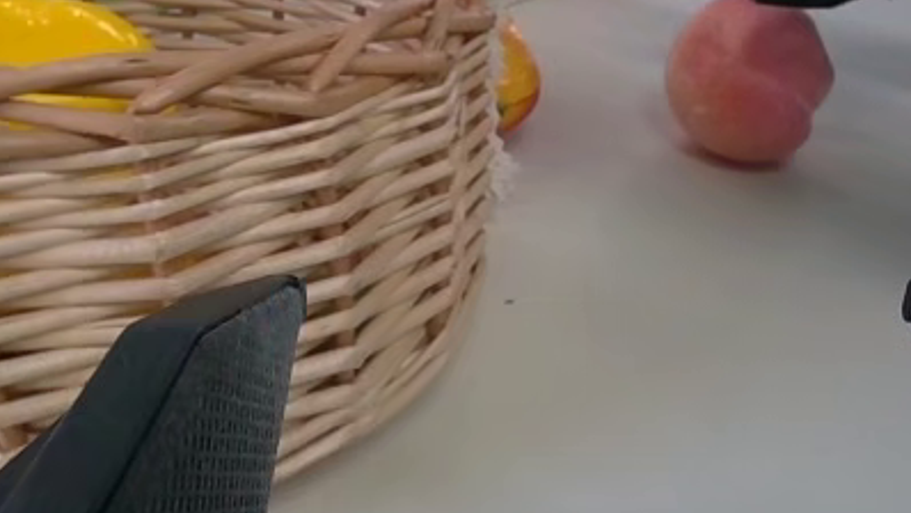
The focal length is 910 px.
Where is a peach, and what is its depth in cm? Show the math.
Position in the image: (749, 79)
Endpoints: (719, 161), (772, 7)
Size in the image = sqrt((772 - 719)**2 + (161 - 7)**2) = 163 px
Actual size ~ 6.3 cm
Depth = focal length * actual size / size in the image = 910 * 6.3 / 163 = 35.2 cm
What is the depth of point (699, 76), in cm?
34.9
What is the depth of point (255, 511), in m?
0.090
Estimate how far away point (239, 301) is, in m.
0.091
